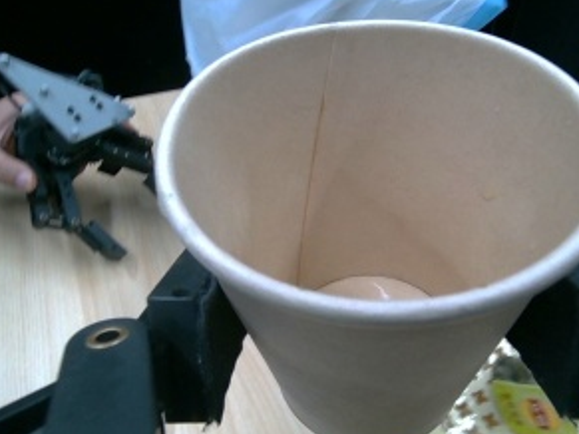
pixel of the paper cup: x=390, y=223
